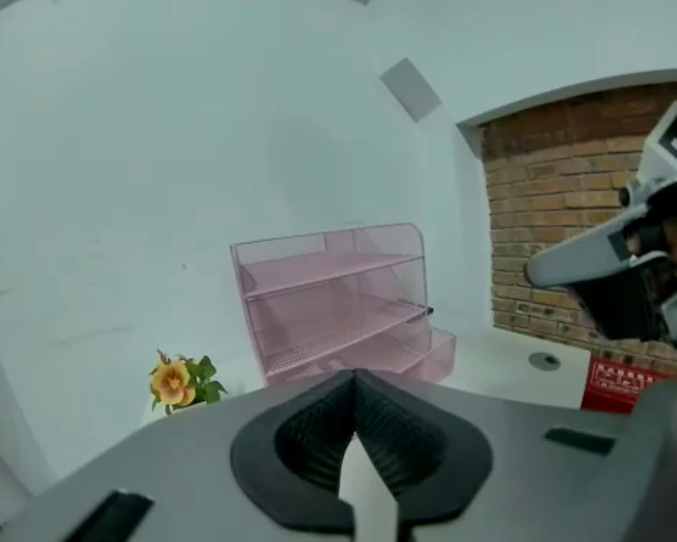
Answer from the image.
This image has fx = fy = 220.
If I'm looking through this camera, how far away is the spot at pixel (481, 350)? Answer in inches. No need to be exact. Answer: Roughly 16 in.
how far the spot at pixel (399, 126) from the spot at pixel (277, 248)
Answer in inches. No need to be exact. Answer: Roughly 25 in.
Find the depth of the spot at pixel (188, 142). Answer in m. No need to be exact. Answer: Roughly 0.40 m.
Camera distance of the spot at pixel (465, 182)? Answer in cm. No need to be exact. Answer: Roughly 67 cm.
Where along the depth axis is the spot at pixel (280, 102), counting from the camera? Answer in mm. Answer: Roughly 491 mm.
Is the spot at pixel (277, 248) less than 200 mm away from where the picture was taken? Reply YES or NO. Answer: NO.
